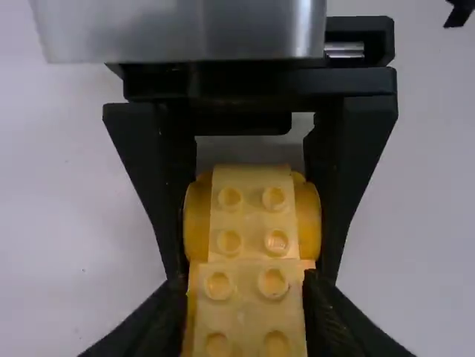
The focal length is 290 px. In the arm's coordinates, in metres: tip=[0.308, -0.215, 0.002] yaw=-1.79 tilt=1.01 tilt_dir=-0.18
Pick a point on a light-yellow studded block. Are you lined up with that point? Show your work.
Light-yellow studded block: at (249, 312)
Where the gripper would land, going straight down: (245, 286)
Error right in the image ~ 0.002 m
Error up in the image ~ -0.009 m
Image right, in the arm's axes = (cos(yaw), sin(yaw)) = (cos(-1.79), sin(-1.79)) = (-0.217, -0.976)
Image up, in the arm's axes = (-sin(yaw), cos(yaw)) = (0.976, -0.217)
Move = error right * image right + error up * image up = 0.002 * (-0.217, -0.976) + (-0.009) * (0.976, -0.217) = (-0.009, 0.000) m
Goal = tip + move = (0.308, -0.215) + (-0.009, 0.000) = (0.299, -0.215) m
Length of the move = sqrt((-0.009)**2 + 0.000**2) = 0.009 m
Lined up (within 0.02 m)? 0.009 < 0.02, so yes
